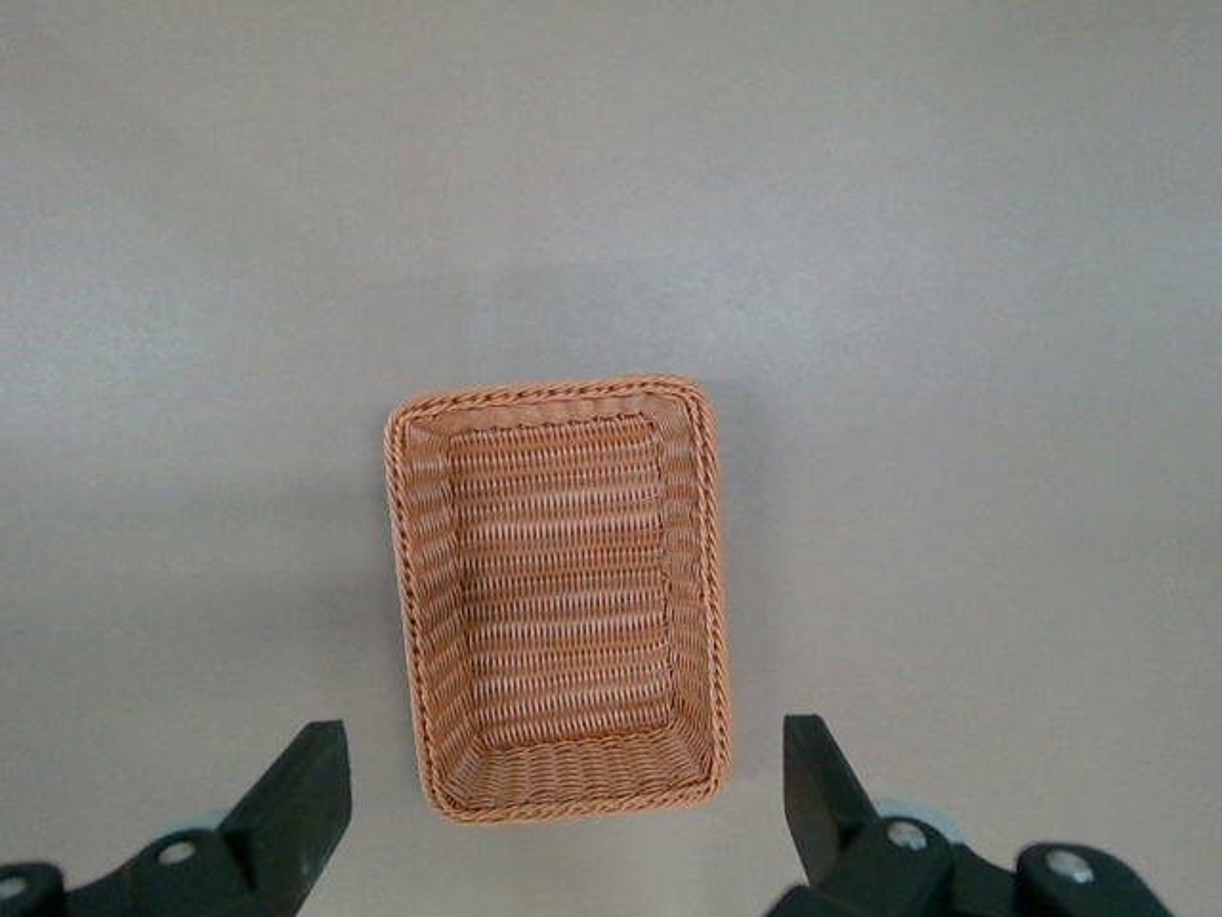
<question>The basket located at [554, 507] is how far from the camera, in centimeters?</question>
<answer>~61.2cm</answer>
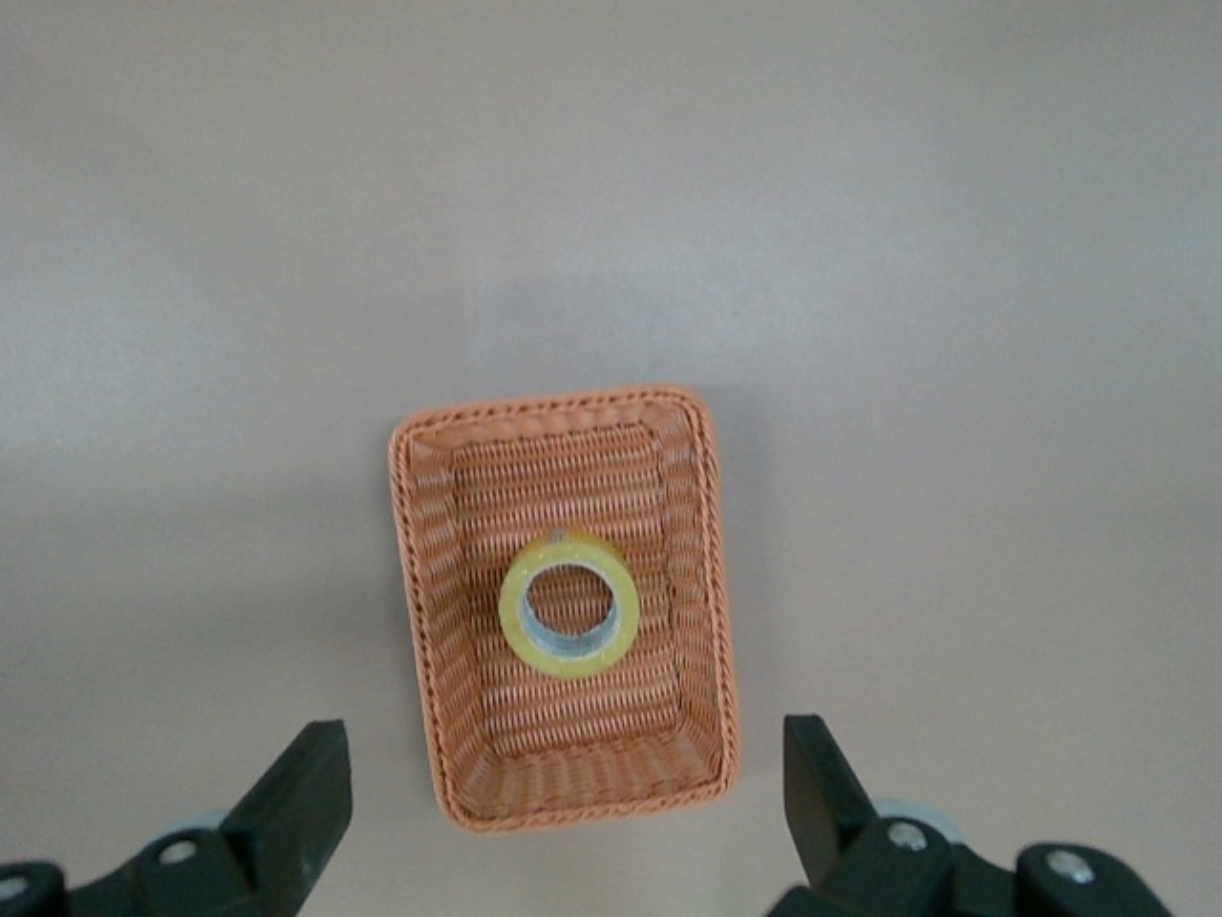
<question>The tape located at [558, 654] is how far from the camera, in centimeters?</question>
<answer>~59.2cm</answer>
